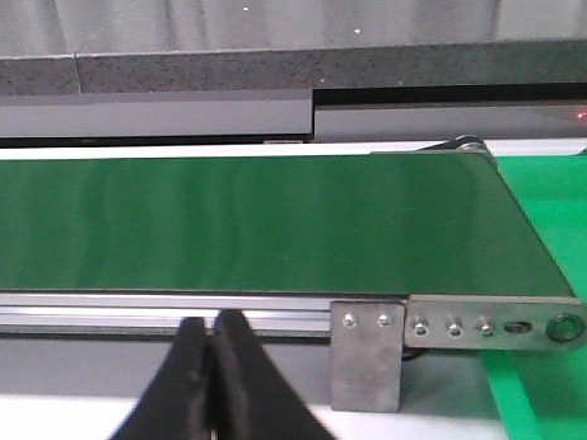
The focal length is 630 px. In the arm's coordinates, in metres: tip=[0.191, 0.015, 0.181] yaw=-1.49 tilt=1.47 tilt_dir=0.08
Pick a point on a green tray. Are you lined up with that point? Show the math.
Green tray: pixel (558, 401)
Where the gripper would land if it went straight down: below the image
Gap right in the image: about 0.163 m
Gap up in the image: about 0.147 m
Image right, in the arm's axes = (cos(yaw), sin(yaw)) = (cos(-1.49), sin(-1.49)) = (0.081, -0.997)
Image up, in the arm's axes = (-sin(yaw), cos(yaw)) = (0.997, 0.081)
Move = gap right * image right + gap up * image up = 0.163 * (0.081, -0.997) + 0.147 * (0.997, 0.081) = (0.160, -0.151) m
New position = tip + move = (0.191, 0.015) + (0.160, -0.151) = (0.351, -0.136) m
Length of the move = sqrt(0.160^2 + (-0.151)^2) = 0.220 m
Lined up (within 0.02 m)? 0.220 >= 0.02, so no
